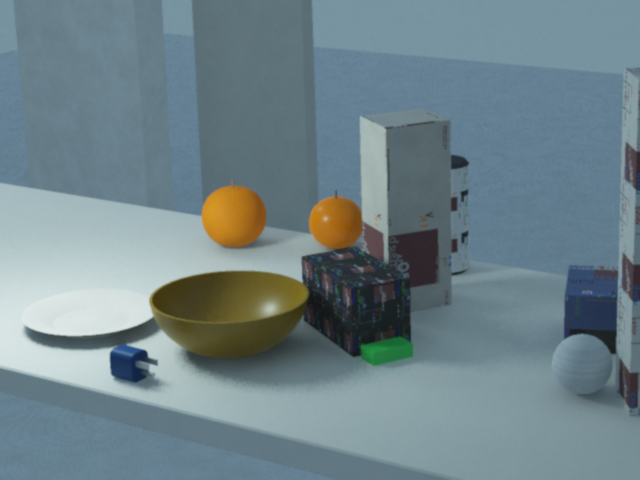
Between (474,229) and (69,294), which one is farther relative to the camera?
(474,229)

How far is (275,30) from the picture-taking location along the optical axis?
4.24 metres

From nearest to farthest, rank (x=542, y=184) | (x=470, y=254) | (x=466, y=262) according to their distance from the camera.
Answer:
(x=466, y=262) → (x=470, y=254) → (x=542, y=184)

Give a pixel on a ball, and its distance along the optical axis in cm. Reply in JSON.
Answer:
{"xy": [582, 364], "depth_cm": 148.6}

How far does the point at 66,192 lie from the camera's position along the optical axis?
3997 millimetres

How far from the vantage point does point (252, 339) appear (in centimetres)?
158.8

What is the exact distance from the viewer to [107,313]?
176.3cm

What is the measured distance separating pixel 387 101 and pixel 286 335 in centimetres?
445.5

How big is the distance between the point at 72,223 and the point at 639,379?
3.015ft

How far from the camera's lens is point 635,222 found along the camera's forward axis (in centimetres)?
140.9

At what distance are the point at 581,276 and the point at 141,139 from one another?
7.491 ft

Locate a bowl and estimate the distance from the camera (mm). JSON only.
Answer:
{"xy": [229, 305], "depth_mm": 1722}

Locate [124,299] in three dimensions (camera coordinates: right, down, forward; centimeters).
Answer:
(-21.8, 6.6, 178.4)

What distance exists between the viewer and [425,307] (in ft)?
5.76

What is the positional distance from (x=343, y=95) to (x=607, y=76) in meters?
1.07

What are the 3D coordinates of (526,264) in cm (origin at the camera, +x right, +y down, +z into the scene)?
(53.2, 6.3, 411.9)

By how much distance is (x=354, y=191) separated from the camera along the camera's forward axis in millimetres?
4837

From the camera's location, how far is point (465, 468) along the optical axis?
1.37 m

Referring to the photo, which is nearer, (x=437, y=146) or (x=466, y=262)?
(x=437, y=146)
